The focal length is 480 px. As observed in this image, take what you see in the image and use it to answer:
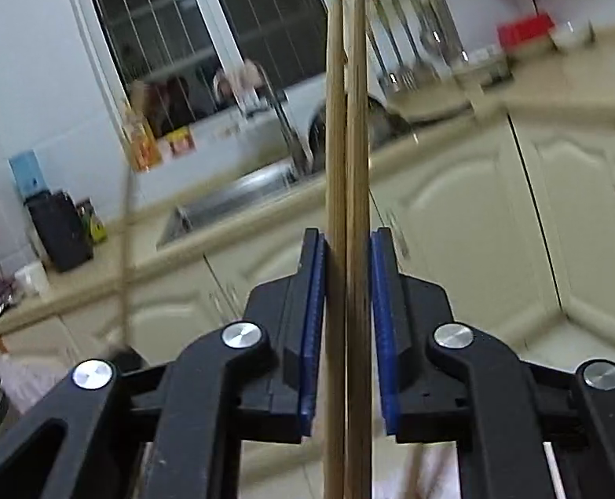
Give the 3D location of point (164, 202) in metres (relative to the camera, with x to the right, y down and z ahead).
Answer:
(-0.501, -0.149, 1.652)

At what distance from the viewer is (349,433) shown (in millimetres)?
121

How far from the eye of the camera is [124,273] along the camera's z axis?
1.130 m

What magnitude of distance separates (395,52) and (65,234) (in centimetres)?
128.3

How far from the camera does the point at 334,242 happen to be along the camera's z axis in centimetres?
11.9

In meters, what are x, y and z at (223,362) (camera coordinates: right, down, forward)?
(-0.014, 0.020, 0.081)

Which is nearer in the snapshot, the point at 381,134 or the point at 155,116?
the point at 381,134

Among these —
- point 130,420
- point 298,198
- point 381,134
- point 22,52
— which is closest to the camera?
point 130,420

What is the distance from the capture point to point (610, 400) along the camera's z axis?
66mm

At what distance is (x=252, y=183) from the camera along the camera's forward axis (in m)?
1.516

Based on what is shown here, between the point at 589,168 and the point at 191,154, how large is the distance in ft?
4.158

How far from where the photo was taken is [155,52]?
1.585 m

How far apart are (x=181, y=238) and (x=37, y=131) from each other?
0.762 metres

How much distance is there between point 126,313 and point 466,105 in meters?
1.013

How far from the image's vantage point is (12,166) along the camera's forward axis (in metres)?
1.422

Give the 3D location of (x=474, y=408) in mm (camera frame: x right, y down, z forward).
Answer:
(25, 27, 72)

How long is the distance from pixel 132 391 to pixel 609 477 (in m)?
0.079

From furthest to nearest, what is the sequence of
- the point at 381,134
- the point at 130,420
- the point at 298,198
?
the point at 381,134 → the point at 298,198 → the point at 130,420

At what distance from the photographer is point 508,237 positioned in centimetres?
128.4

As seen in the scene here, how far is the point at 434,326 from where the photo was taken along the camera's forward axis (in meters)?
0.095

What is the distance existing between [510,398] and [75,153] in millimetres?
1718

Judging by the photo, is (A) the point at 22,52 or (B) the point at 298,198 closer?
(B) the point at 298,198

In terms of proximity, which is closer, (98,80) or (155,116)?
(98,80)
